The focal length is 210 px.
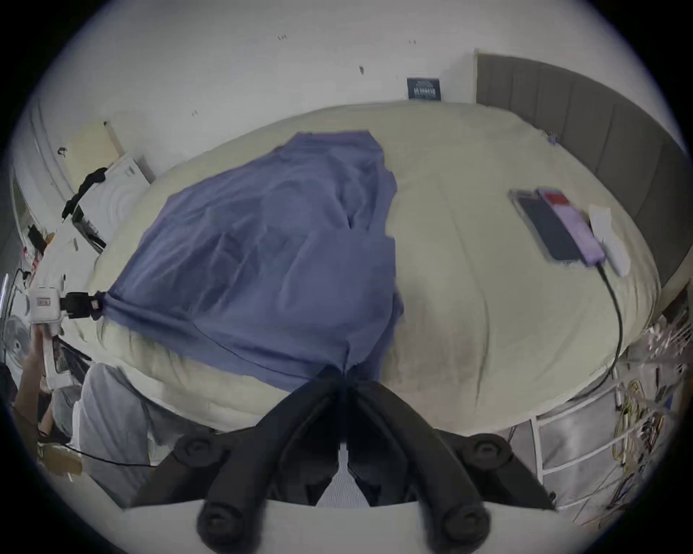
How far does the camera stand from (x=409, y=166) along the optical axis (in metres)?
0.30

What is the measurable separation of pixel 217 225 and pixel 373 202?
0.25 m

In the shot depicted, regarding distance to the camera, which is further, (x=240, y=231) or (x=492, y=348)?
(x=240, y=231)

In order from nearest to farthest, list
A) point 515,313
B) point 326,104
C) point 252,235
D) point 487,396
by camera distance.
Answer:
point 487,396, point 515,313, point 252,235, point 326,104

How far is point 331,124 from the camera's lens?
0.53m

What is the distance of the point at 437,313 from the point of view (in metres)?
0.17

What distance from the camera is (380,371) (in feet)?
0.51

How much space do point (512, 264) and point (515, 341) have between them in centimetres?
8.9

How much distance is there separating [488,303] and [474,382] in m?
0.08

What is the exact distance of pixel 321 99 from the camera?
2.572 feet

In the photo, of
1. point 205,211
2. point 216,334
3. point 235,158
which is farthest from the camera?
point 235,158

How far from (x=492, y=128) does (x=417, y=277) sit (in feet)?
1.81

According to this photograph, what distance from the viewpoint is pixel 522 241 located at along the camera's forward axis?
19.5 cm

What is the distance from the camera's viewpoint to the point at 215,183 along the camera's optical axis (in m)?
0.41

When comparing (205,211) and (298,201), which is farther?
(205,211)

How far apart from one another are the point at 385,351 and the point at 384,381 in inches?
1.00

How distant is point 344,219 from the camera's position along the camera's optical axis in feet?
0.80

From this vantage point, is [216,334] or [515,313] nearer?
[515,313]

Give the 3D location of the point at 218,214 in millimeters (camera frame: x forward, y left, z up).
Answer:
(301, 221, 109)

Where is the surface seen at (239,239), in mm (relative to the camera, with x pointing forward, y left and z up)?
(262, 152, 54)

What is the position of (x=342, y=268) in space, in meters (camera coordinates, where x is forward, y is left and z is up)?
(0.205, 0.004, 0.009)

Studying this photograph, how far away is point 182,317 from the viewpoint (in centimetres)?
20.9

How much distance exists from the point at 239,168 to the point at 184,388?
472mm
